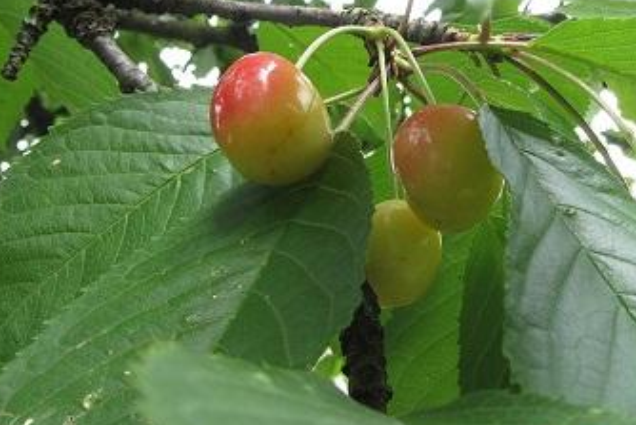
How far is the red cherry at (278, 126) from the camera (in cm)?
15.8
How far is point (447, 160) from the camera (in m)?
0.161
